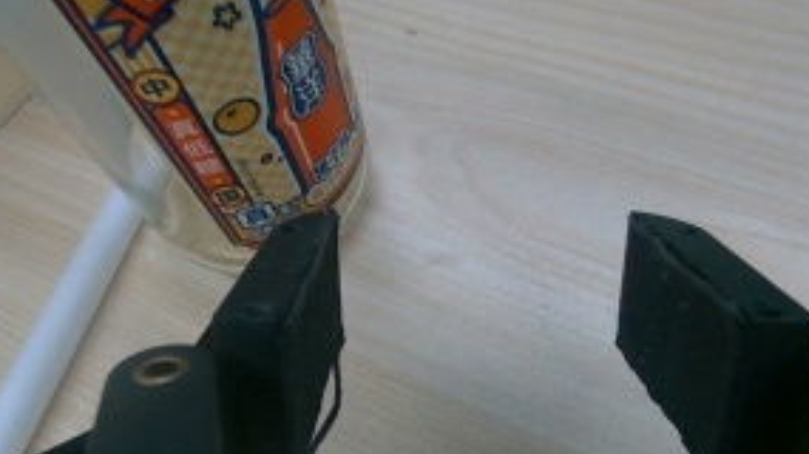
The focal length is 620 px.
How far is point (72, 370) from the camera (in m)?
0.160
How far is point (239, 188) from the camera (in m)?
0.133
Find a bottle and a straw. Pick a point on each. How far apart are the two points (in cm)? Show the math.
Bottle: at (211, 46), depth ≈ 10.7 cm
Straw: at (63, 313), depth ≈ 16.1 cm
Difference in the image plane ≈ 8.0 cm
Depth difference = 16.1 − 10.7 = 5.4 cm
Straight-line distance = √(difference in the image plane² + depth difference²) = √(8.0² + 5.4²) = 9.7 cm
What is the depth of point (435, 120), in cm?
19.4
